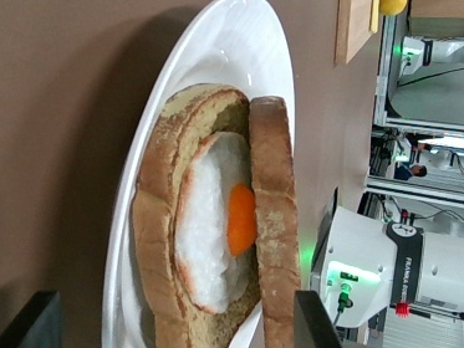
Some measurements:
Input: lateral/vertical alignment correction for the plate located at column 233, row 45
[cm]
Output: right by 2.3 / up by 9.6
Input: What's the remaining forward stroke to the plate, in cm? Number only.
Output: 9.2
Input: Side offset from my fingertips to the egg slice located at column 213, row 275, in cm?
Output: right by 1.3
